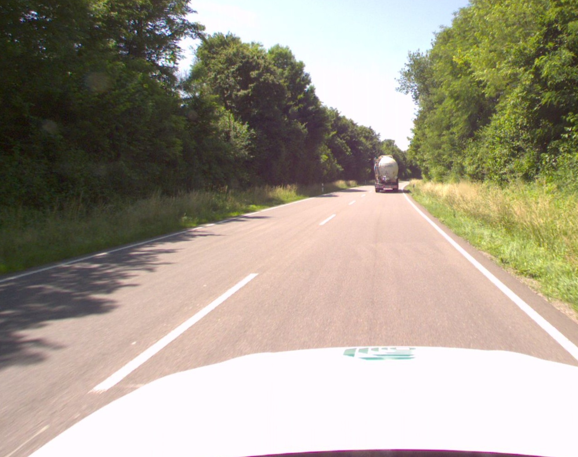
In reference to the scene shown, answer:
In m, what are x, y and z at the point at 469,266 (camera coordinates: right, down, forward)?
(3.08, 0.66, 7.28)

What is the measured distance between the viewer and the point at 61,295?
6.85 metres

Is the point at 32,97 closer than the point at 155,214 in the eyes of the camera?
No

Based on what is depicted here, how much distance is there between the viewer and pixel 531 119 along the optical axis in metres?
16.5

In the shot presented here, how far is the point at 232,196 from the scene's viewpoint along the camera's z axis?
29.2m

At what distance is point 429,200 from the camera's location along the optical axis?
2635 cm

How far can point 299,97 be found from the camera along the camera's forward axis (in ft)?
168

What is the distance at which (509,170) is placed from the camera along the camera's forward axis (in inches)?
683

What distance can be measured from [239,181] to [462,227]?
25604mm

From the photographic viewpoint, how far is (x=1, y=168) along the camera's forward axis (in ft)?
51.4

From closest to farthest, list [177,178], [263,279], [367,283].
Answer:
[367,283], [263,279], [177,178]

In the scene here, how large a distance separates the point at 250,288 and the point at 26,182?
41.3 feet

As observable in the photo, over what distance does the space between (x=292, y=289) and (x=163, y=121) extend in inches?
867

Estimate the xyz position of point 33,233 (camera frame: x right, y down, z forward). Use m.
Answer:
(-5.49, 0.02, 11.31)

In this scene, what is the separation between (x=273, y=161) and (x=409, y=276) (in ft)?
122

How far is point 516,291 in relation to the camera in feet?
18.6

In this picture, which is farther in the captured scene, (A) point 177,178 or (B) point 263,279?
(A) point 177,178

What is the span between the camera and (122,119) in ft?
68.5

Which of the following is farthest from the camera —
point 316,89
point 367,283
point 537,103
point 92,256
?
point 316,89

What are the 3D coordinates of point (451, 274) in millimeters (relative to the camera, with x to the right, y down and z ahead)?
(2578, 727, 6814)

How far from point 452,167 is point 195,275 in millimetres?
34749

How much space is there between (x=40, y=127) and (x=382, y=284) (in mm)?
16714
